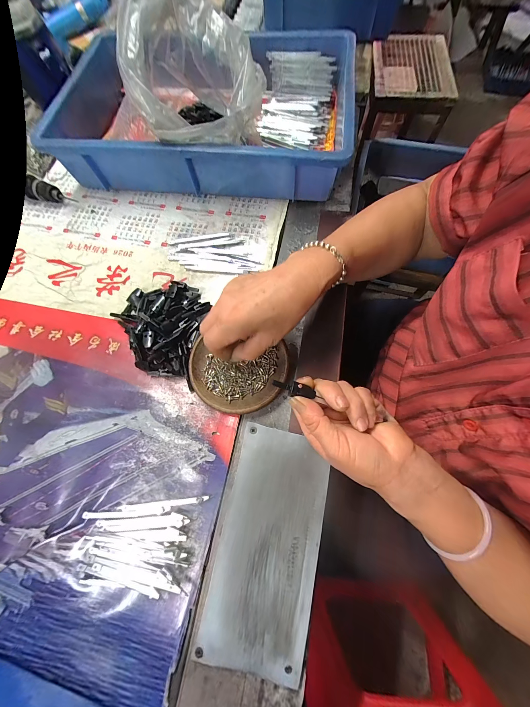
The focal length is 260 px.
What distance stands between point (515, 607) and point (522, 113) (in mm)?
388

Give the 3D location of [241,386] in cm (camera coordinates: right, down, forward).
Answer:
(-2.8, 3.8, 29.8)

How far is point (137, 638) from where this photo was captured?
0.768ft

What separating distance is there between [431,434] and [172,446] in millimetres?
299

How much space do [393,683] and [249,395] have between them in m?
0.942

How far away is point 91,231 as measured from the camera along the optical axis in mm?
394

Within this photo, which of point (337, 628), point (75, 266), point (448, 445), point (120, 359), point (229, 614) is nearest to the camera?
point (229, 614)

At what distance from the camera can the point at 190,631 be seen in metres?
0.233

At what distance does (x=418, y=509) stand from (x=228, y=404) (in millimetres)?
201

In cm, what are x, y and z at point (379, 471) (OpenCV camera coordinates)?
(9.7, 10.0, 21.6)

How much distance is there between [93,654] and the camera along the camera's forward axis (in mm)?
231

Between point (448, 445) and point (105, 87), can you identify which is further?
point (105, 87)

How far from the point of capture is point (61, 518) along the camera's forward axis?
26.7cm

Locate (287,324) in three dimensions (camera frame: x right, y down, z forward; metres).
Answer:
(0.021, -0.028, 0.244)

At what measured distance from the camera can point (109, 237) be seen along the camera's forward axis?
38.9 centimetres

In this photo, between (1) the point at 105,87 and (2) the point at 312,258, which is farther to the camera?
(1) the point at 105,87

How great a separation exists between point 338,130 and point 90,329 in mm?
494

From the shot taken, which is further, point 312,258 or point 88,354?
point 88,354

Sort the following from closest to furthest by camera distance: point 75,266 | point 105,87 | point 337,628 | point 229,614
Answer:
point 229,614
point 75,266
point 105,87
point 337,628

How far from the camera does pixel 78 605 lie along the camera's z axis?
0.244m

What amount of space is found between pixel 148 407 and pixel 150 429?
25mm

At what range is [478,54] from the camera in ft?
5.558

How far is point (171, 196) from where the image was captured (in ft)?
1.331
